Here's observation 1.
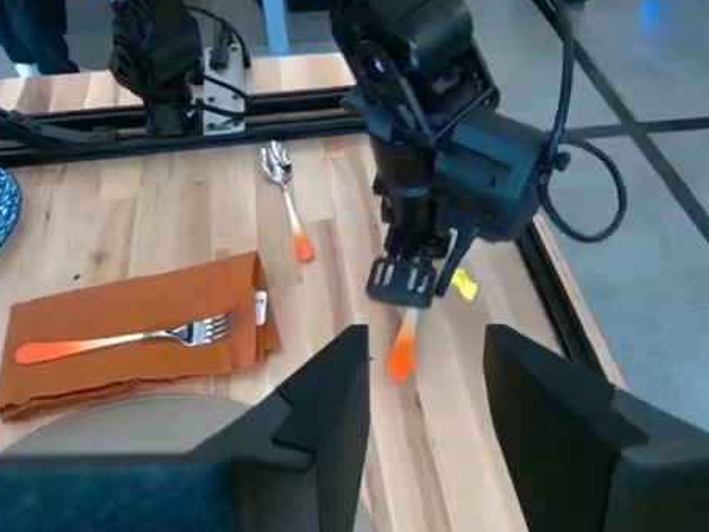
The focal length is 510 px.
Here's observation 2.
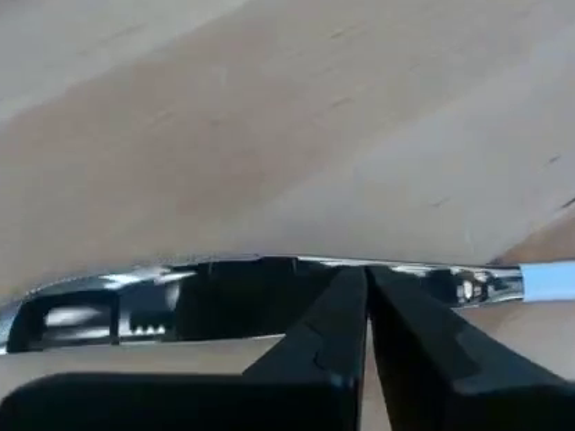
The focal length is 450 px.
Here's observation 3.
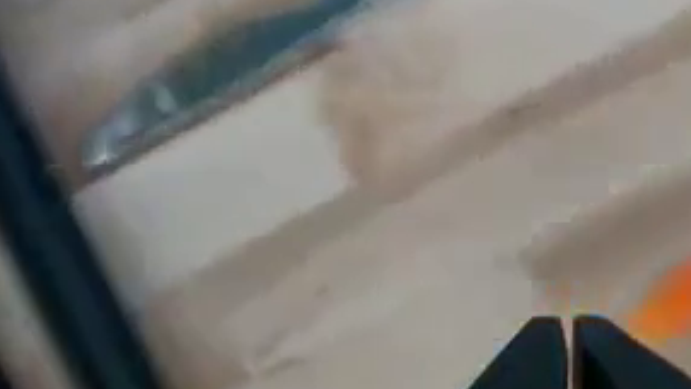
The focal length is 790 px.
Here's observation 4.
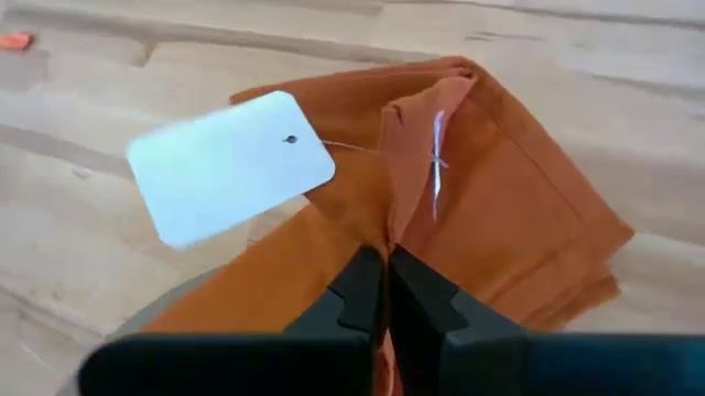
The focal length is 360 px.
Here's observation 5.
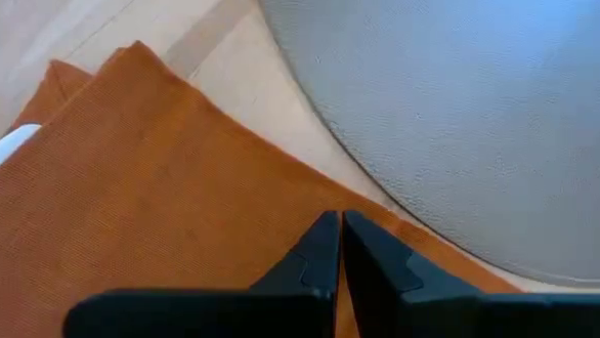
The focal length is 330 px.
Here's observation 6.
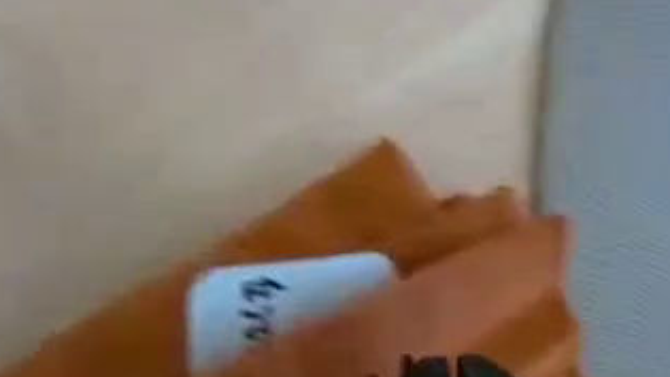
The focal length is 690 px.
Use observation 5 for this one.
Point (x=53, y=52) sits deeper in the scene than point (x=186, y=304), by 9 centimetres.
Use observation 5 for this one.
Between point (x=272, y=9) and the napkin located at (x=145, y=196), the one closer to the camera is the napkin located at (x=145, y=196).
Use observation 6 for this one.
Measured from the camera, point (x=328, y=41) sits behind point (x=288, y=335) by 3 centimetres.
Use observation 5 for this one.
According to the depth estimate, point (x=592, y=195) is 17 centimetres from the camera.
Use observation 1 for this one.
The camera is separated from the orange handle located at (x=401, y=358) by 45 centimetres.
